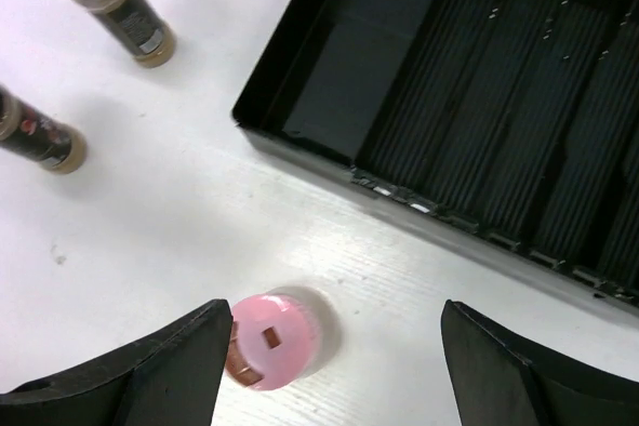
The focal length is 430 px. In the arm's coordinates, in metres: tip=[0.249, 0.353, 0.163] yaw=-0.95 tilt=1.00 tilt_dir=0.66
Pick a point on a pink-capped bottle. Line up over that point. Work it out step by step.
Pink-capped bottle: at (270, 341)
Spot straight below the gripper: (352, 310)
Gap right in the picture: about -0.035 m
Gap up in the picture: about -0.015 m
Picture right, in the arm's axes = (cos(yaw), sin(yaw)) = (cos(-0.95), sin(-0.95)) = (0.582, -0.813)
Picture up, in the arm's axes = (-sin(yaw), cos(yaw)) = (0.813, 0.582)
Move = gap right * picture right + gap up * picture up = -0.035 * (0.582, -0.813) + (-0.015) * (0.813, 0.582) = (-0.033, 0.020) m
Goal = tip + move = (0.249, 0.353) + (-0.033, 0.020) = (0.216, 0.373) m
Distance to move = sqrt((-0.033)^2 + 0.020^2) = 0.039 m
Lined up already (within 0.02 m)? 0.039 >= 0.02, so no
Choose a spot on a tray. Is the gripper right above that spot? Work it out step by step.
Tray: at (317, 90)
Spot straight below the gripper: (352, 310)
Gap right in the picture: about -0.025 m
Gap up in the picture: about 0.166 m
Picture right, in the arm's axes = (cos(yaw), sin(yaw)) = (cos(-0.95), sin(-0.95)) = (0.582, -0.813)
Picture up, in the arm's axes = (-sin(yaw), cos(yaw)) = (0.813, 0.582)
Move = gap right * picture right + gap up * picture up = -0.025 * (0.582, -0.813) + 0.166 * (0.813, 0.582) = (0.120, 0.117) m
Goal = tip + move = (0.249, 0.353) + (0.120, 0.117) = (0.369, 0.470) m
Distance to move = sqrt(0.120^2 + 0.117^2) = 0.168 m
Lined up (within 0.02 m)? 0.168 >= 0.02, so no
